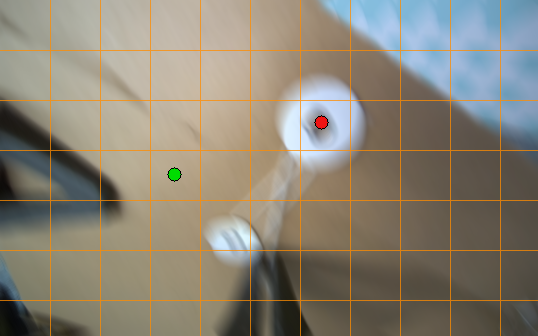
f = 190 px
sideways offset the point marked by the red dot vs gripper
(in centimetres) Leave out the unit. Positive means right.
+1.7
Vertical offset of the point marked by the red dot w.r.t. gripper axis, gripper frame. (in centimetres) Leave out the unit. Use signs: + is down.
-7.2
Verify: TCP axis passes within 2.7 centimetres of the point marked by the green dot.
No
